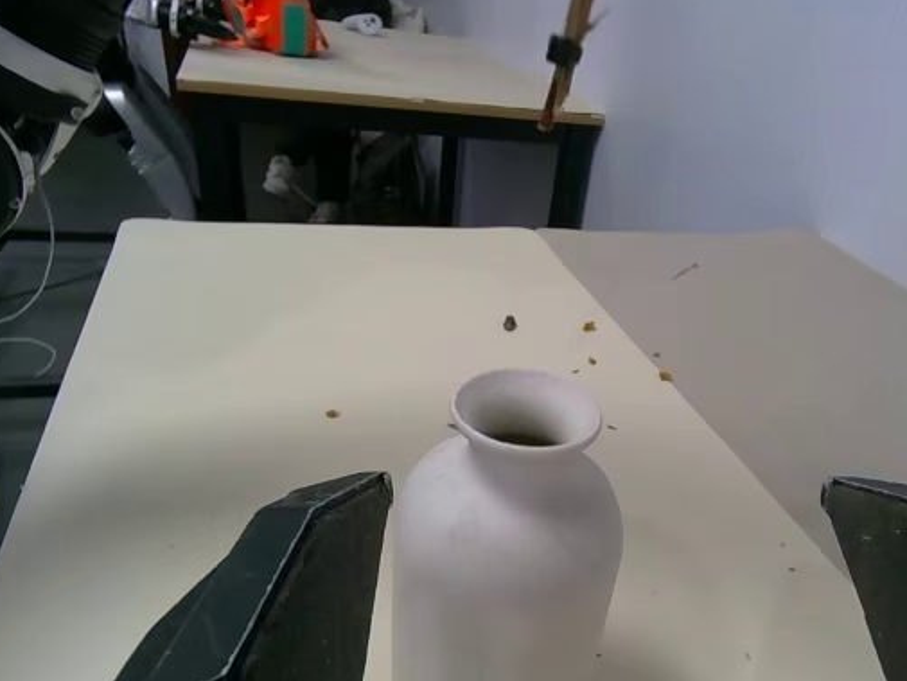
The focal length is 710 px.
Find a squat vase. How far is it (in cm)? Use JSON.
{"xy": [505, 588], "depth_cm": 21.0}
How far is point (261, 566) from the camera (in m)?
0.07
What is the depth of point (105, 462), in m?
0.37
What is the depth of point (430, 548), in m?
0.22
